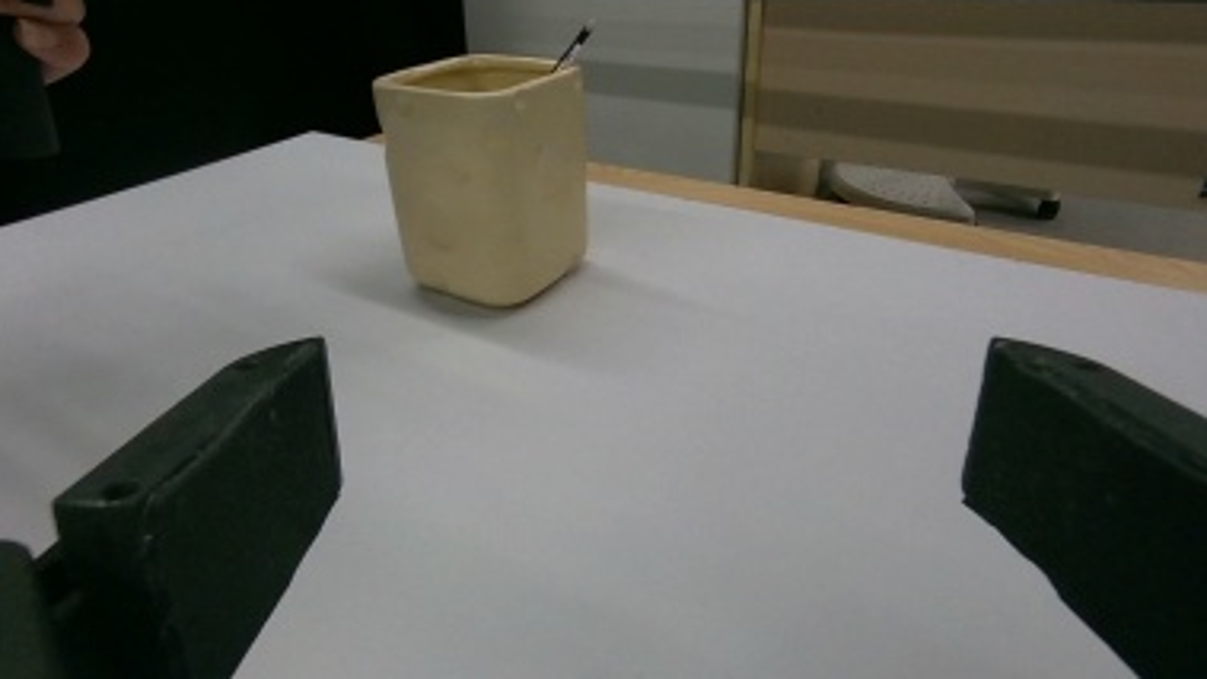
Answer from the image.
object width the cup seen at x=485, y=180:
3.9 inches.
